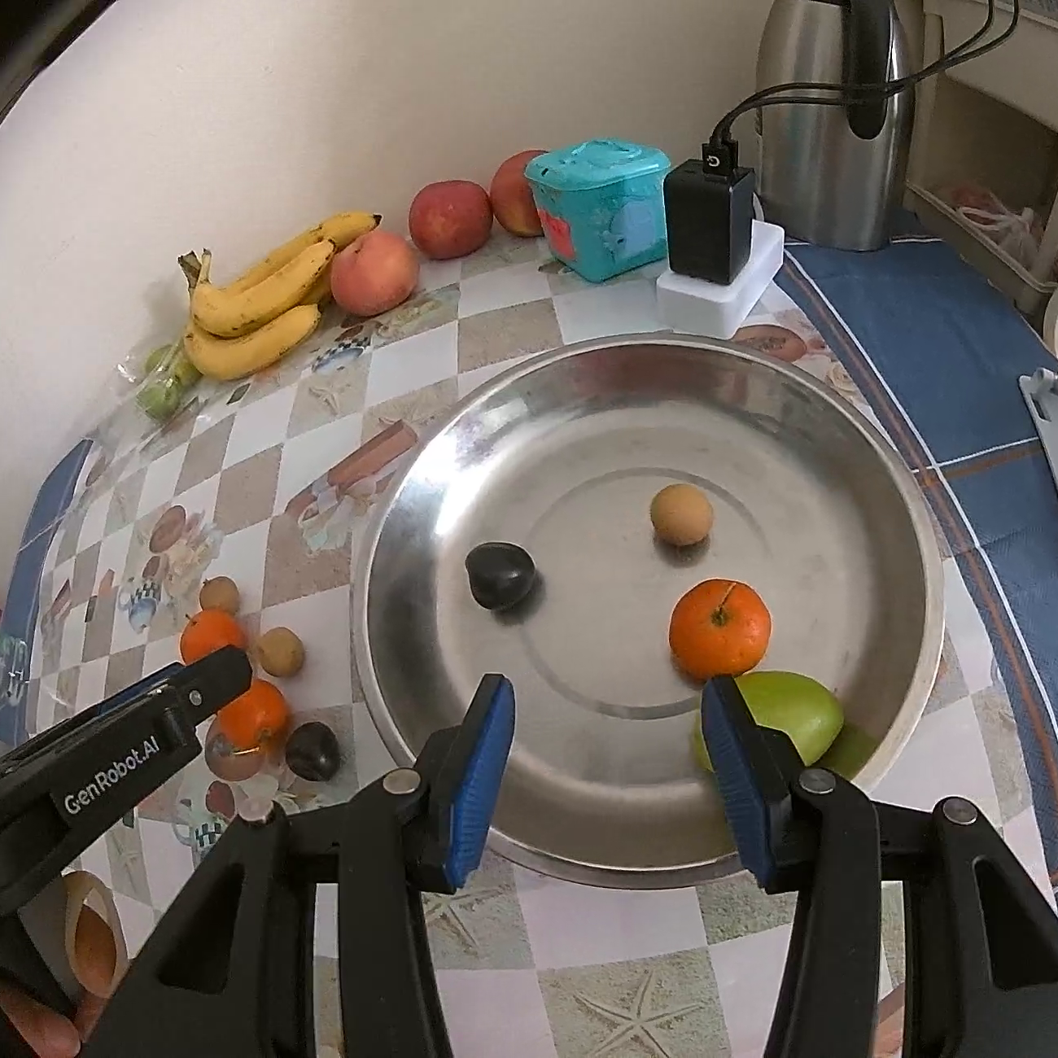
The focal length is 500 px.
Query: A tool is carried from the tan fruit at column 681, row 514 straight over to the dark plum. Does it head left or right in the picture?
A: left
B: right
Result: A: left
Query: Turn the picture a quarter turn clockwise: would the dark plum be above or below the charger block at column 707, row 223?
A: below
B: above
Result: B: above
Query: If this photo were flipped top-to-bottom, on which side would the green fruit at column 802, row 717 appear, right or left?
A: right
B: left
Result: A: right
Query: From the viewpoint of someone looking back toward the camera, is the green fruit at column 802, row 717 on their left or right?
A: right
B: left
Result: B: left
